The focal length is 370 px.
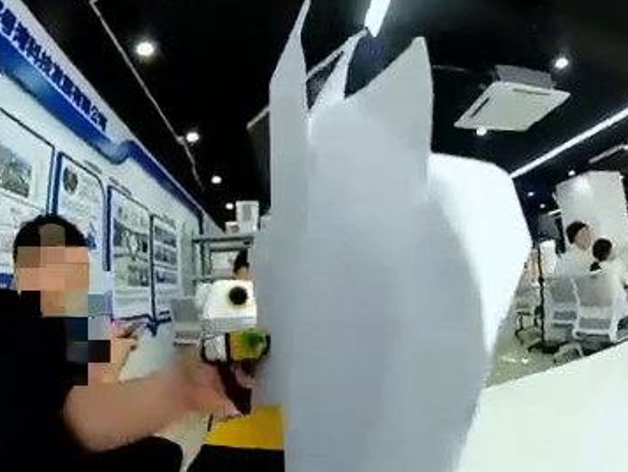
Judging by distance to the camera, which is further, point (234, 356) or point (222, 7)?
point (222, 7)

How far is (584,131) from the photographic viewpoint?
372.0 centimetres

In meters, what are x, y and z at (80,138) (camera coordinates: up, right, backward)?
(0.688, -1.619, -2.144)

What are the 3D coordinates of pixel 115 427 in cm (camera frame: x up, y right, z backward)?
(-24.6, -25.4, -38.1)

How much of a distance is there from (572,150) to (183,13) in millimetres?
5281

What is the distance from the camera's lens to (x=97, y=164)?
243.0 cm

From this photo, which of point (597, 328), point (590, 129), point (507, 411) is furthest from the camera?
point (590, 129)

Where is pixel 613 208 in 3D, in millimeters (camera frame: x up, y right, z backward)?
(465, 4951, -4639)

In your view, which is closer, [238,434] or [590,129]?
[238,434]

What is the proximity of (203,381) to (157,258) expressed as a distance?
372.1 cm

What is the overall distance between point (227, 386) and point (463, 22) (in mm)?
3016

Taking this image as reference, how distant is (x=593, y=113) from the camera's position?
135.03 inches

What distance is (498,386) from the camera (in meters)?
0.689

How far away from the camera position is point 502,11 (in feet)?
7.259

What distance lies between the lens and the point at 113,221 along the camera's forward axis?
2.690 metres

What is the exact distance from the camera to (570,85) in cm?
300.2

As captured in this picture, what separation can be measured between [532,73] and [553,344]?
9.057ft

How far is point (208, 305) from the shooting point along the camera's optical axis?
0.395 metres

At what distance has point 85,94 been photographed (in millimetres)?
2182

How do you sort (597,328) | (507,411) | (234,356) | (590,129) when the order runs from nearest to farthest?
(234,356), (507,411), (597,328), (590,129)

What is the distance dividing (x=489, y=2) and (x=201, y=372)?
116.97 inches

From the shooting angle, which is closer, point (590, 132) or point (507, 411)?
point (507, 411)

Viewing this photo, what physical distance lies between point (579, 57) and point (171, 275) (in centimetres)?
504.2
